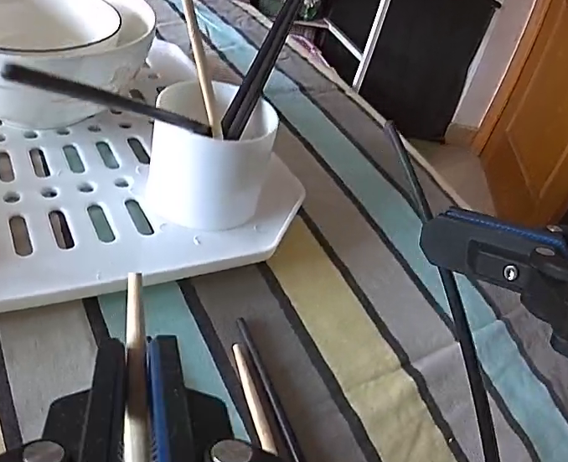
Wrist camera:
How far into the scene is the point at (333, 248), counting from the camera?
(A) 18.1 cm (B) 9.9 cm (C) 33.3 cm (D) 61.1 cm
C
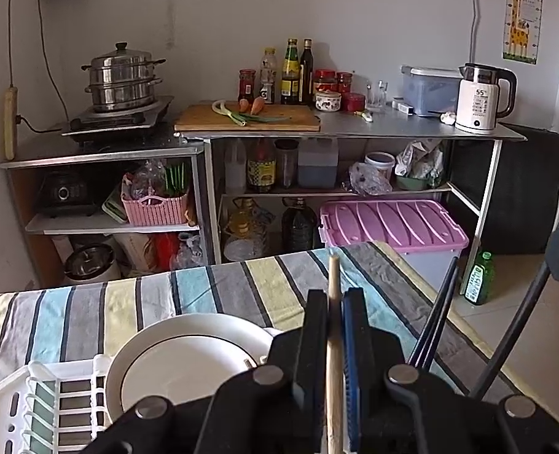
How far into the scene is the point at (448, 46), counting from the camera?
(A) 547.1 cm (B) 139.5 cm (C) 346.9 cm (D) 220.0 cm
B
